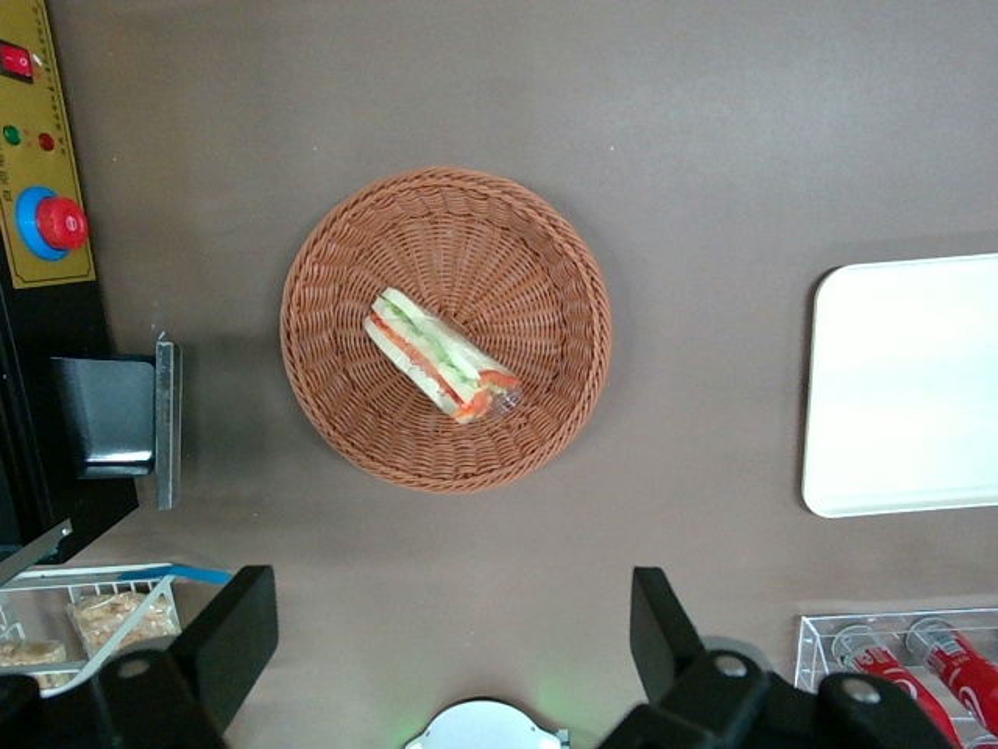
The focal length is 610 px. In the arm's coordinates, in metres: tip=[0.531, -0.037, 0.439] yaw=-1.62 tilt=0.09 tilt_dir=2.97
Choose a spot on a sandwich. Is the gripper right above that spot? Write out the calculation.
Sandwich: pixel (443, 356)
Where the gripper would land: (492, 326)
Gap right in the image ≈ -0.038 m
Gap up in the image ≈ -0.012 m
Image right, in the arm's axes = (cos(yaw), sin(yaw)) = (cos(-1.62), sin(-1.62)) = (-0.049, -0.999)
Image up, in the arm's axes = (-sin(yaw), cos(yaw)) = (0.999, -0.049)
Move = gap right * image right + gap up * image up = -0.038 * (-0.049, -0.999) + (-0.012) * (0.999, -0.049) = (-0.010, 0.039) m
Target = tip + move = (0.531, -0.037) + (-0.010, 0.039) = (0.521, 0.002) m
Length of the move = sqrt((-0.010)^2 + 0.039^2) = 0.040 m
Lined up (within 0.02 m)? 0.040 >= 0.02, so no
